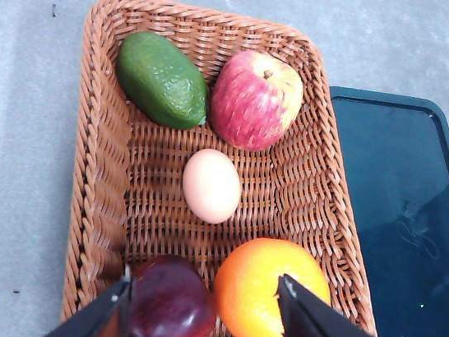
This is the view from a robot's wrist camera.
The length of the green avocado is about 3.3 inches.
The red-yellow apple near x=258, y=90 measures 2.6 inches across.
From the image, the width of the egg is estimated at 1.7 inches.
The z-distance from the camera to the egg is 10.9 inches.
